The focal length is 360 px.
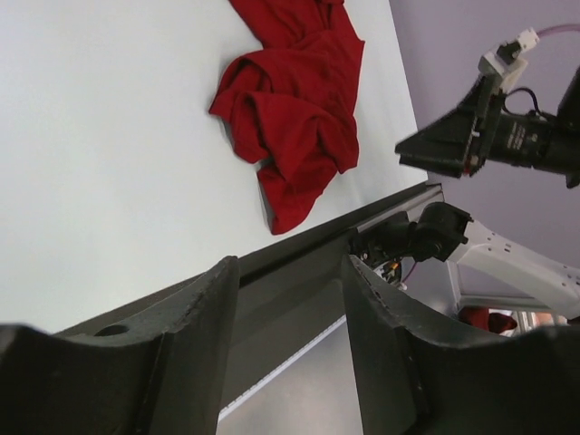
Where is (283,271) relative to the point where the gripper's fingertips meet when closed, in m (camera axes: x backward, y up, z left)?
(-0.341, -0.057, 0.010)

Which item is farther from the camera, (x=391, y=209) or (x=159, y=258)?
(x=391, y=209)

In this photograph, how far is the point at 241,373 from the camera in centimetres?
42.4

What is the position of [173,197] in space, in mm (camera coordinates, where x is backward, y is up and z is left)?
(-390, 22, 130)

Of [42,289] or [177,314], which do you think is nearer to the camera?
[177,314]

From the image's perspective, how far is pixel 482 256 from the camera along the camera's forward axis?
1.803ft

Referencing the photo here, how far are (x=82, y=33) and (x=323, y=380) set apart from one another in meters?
0.520

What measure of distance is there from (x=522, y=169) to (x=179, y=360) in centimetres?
86.8

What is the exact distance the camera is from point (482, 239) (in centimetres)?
55.1

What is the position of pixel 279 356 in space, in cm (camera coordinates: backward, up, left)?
(-46.7, -18.5, 1.6)

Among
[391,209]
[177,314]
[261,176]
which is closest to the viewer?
[177,314]

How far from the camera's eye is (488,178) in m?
0.807

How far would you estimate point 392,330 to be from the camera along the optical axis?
2.98 inches

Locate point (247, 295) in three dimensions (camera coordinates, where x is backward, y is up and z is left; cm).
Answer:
(-44.4, -9.9, 5.5)

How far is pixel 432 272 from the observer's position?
0.806 meters

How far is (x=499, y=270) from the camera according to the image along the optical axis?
555 mm

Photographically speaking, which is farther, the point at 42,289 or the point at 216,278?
the point at 42,289

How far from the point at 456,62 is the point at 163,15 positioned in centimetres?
64.9

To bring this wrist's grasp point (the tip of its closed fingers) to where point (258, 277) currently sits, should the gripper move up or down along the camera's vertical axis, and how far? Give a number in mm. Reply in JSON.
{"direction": "down", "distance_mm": 61}

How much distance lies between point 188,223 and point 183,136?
100 mm

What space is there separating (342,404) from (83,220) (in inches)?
17.83

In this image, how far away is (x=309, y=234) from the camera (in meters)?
0.542

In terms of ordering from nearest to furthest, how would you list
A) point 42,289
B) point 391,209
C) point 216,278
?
point 216,278 < point 42,289 < point 391,209

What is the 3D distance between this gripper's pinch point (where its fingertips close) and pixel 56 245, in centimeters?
25.9

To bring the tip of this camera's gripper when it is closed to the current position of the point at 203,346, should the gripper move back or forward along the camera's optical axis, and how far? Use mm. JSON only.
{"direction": "back", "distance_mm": 57}

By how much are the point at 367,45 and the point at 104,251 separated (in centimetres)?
62.7

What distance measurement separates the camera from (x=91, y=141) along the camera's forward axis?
337mm
